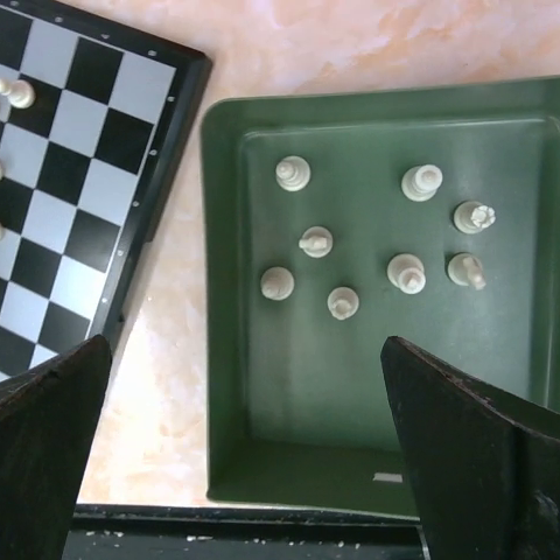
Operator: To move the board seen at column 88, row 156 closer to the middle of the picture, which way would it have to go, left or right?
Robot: right
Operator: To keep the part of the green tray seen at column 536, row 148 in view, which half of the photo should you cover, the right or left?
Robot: left
